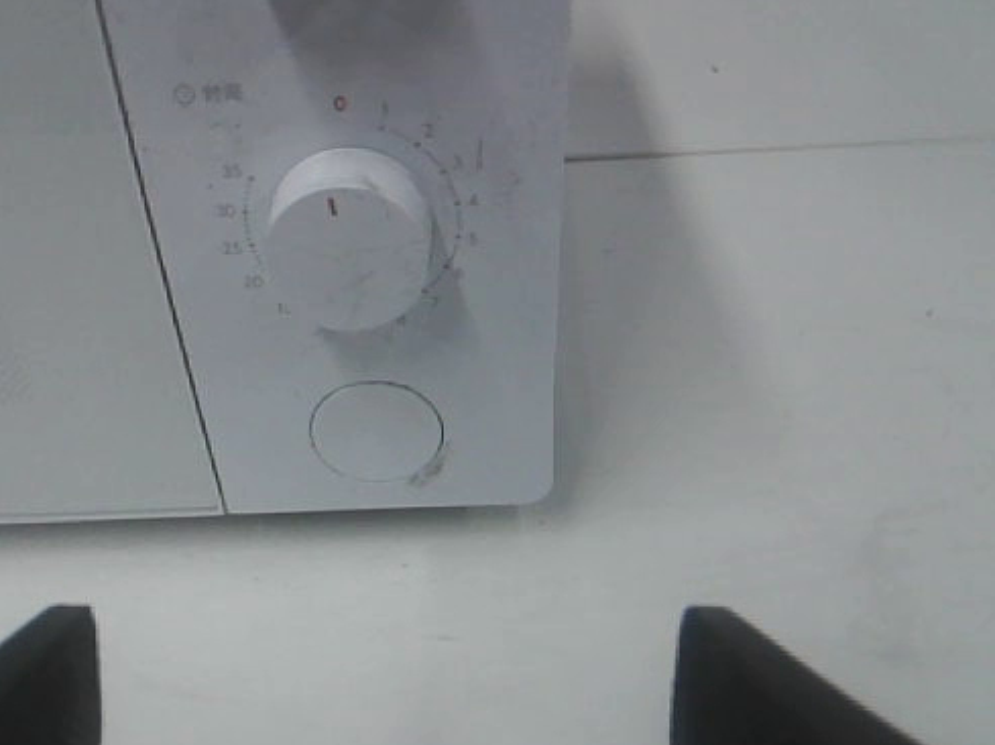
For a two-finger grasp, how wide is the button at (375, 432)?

3.5 centimeters.

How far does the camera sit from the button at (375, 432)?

26.8 centimeters.

